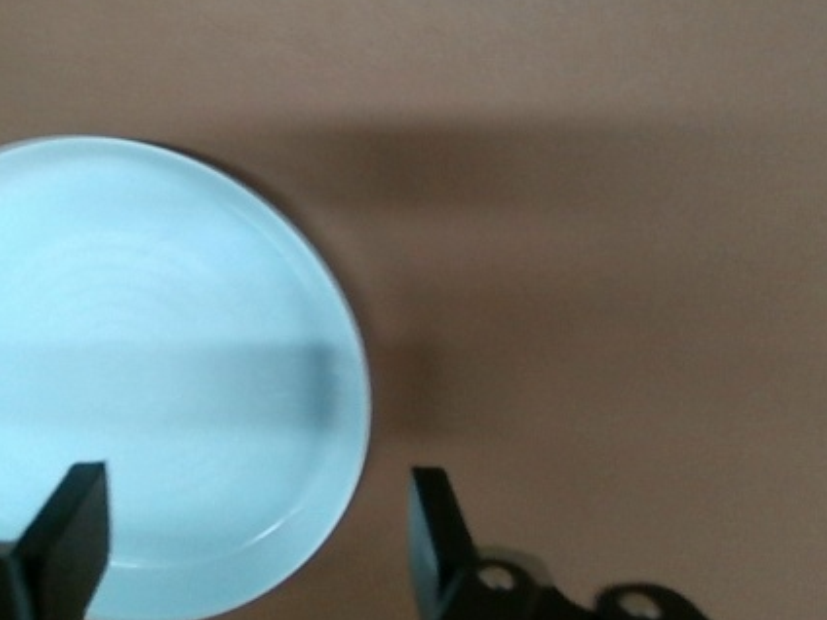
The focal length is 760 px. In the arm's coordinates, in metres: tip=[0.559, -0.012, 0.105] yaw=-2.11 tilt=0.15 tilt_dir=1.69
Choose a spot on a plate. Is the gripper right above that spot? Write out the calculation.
Plate: pixel (80, 299)
Where the gripper would land: (313, 338)
Gap right in the image ≈ -0.085 m
Gap up in the image ≈ 0.012 m
Image right, in the arm's axes = (cos(yaw), sin(yaw)) = (cos(-2.11), sin(-2.11)) = (-0.513, -0.858)
Image up, in the arm's axes = (-sin(yaw), cos(yaw)) = (0.858, -0.513)
Move = gap right × image right + gap up × image up = -0.085 × (-0.513, -0.858) + 0.012 × (0.858, -0.513) = (0.054, 0.067) m
Goal = tip + move = (0.559, -0.012) + (0.054, 0.067) = (0.613, 0.055) m
Length of the move = √(0.054² + 0.067²) = 0.086 m
Lined up (within 0.02 m)? 0.086 ≥ 0.02, so no
